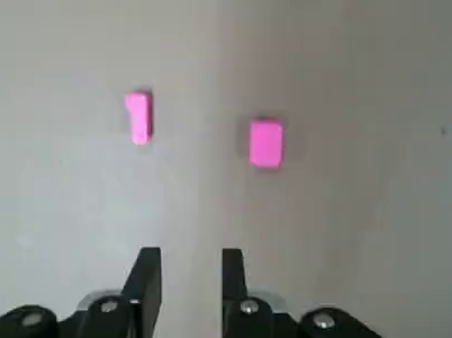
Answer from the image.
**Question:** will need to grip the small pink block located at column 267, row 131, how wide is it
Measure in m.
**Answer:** Around 0.024m, I'd say.

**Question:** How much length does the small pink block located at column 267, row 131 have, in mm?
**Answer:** close to 36mm

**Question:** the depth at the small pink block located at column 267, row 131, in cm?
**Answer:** Around 32.8cm.

